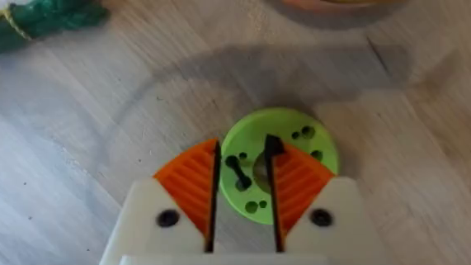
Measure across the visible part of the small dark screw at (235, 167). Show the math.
Actual size ≈ 2.8 cm
Edge pixels: (229, 155), (246, 188)
Size in pixels = √((246 - 229)² + (188 - 155)²) = 37 px
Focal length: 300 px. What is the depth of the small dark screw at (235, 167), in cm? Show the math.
Depth = focal length × actual size / size in pixels = 300 × 2.8 / 37 = 22.7 cm
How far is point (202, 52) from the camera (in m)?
0.224
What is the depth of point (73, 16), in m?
0.197
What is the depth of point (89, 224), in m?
0.251
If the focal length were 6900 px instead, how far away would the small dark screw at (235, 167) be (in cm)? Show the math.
Depth = focal length × actual size / size in pixels = 6900 × 2.8 / 37 = 522.2 cm
